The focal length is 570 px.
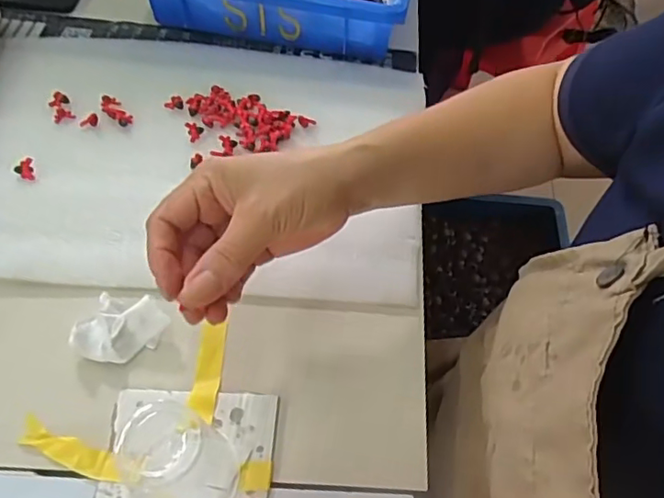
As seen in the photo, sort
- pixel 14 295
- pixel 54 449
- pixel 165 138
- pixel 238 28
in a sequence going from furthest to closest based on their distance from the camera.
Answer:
pixel 238 28 > pixel 165 138 > pixel 14 295 > pixel 54 449

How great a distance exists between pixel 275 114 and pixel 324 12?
0.103 meters

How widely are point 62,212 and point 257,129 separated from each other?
0.158 m

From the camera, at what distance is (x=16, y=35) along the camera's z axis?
1.740 feet

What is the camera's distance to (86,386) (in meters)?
0.347

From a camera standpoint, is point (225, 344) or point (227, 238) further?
point (225, 344)

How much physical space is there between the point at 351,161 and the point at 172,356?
166mm

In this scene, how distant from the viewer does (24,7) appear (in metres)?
0.556

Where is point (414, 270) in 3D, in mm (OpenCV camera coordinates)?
(59, 15, 401)

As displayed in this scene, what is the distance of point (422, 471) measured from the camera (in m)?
0.326

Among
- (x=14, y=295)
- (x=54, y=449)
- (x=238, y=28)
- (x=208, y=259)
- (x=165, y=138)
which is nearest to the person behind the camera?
(x=208, y=259)

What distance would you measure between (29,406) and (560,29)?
3.627 feet

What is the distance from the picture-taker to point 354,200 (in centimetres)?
33.5

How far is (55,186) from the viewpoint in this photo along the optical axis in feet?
1.412

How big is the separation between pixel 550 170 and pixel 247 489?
290 millimetres

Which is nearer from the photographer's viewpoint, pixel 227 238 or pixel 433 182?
pixel 227 238

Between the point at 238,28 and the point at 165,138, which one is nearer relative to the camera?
the point at 165,138

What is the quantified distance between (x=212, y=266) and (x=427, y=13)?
0.969 metres

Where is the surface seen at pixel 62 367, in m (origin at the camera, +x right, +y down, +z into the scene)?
(-0.163, 0.072, 0.354)

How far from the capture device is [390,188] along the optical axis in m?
0.349

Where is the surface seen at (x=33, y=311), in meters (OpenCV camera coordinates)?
(-0.190, 0.040, 0.375)

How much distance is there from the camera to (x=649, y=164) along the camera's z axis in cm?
24.1

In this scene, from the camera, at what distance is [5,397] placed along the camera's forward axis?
13.55 inches
